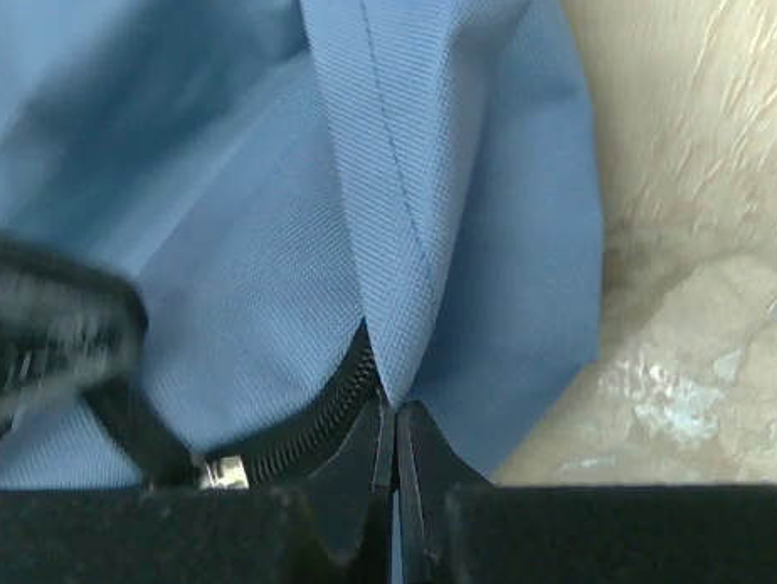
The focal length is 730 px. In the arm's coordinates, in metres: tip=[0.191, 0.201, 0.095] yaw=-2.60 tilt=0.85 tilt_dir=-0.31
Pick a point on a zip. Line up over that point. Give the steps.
Zip: at (301, 438)
Spot straight below the gripper: (477, 373)
Error right in the picture ≈ -0.021 m
Error up in the picture ≈ -0.008 m
Picture right, in the arm's axes = (cos(yaw), sin(yaw)) = (cos(-2.60), sin(-2.60)) = (-0.857, -0.516)
Picture up, in the arm's axes = (-sin(yaw), cos(yaw)) = (0.516, -0.857)
Move = error right × picture right + error up × picture up = -0.021 × (-0.857, -0.516) + (-0.008) × (0.516, -0.857) = (0.014, 0.018) m
New position = tip + move = (0.191, 0.201) + (0.014, 0.018) = (0.205, 0.219) m
Length of the move = √(0.014² + 0.018²) = 0.023 m
Lined up already (within 0.02 m)? 0.023 ≥ 0.02, so no
